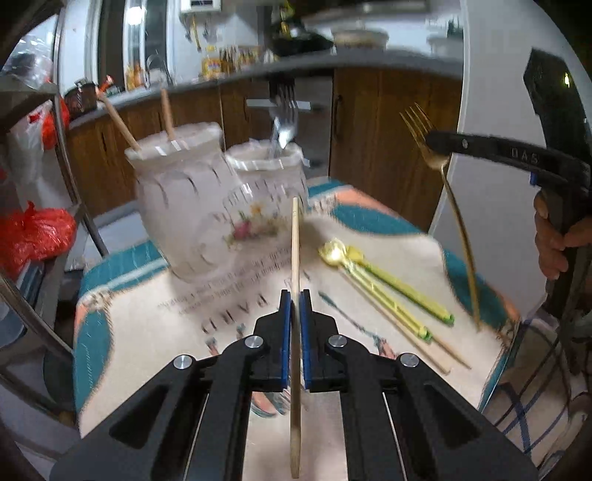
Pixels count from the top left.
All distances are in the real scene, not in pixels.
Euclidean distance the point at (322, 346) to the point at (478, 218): 41 centimeters
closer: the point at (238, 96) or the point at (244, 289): The point at (244, 289)
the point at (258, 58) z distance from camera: 137 centimeters
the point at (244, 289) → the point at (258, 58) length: 193 centimeters
